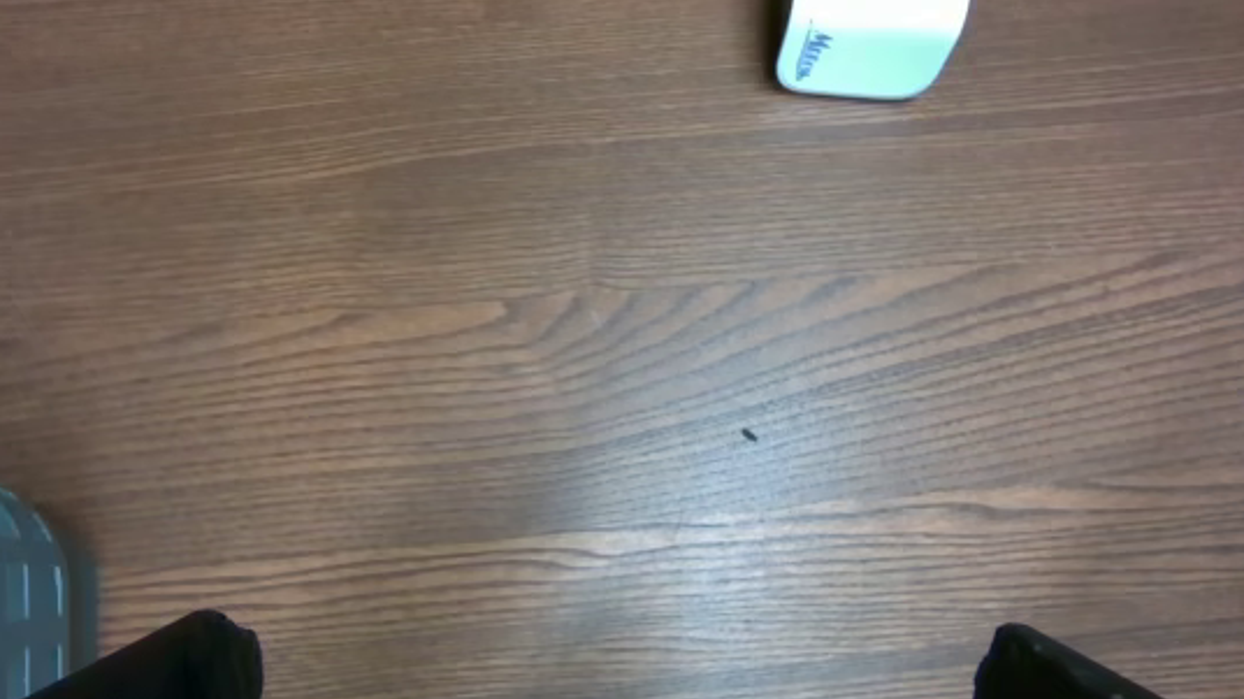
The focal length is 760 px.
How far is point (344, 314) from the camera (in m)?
0.392
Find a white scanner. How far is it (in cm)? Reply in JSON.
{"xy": [876, 22], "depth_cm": 38.1}
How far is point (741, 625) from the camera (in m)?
0.360
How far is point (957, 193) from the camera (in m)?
0.419
